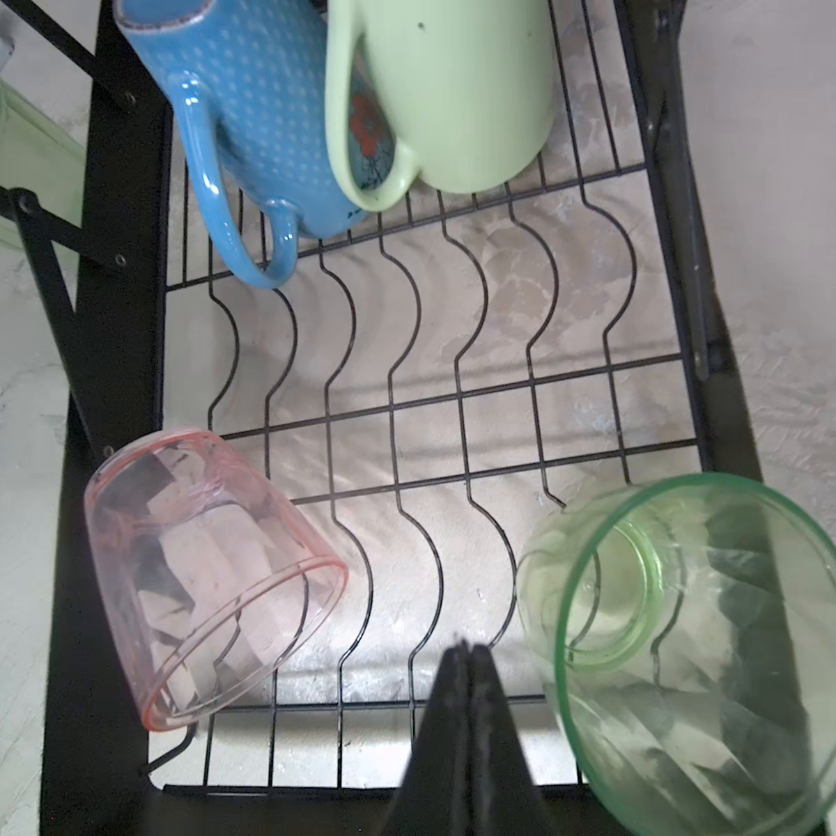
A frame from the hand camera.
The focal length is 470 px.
* **up-down alignment to the blue mug near (x=234, y=56), tool frame (centimeters; count down as positive):** -12
* **left/right shift for the blue mug near (x=234, y=56) (centimeters; count left as positive):** +9
* **the pale-green mug near (x=462, y=65) offset from fingertips (centimeters; use signs: + is left and down and forward):** +0, -12, +15
* **the dish rack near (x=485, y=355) along-axis distance ahead of gripper (centimeters):** 16
* **gripper advance to level with the blue mug near (x=234, y=56) (centimeters):** 15
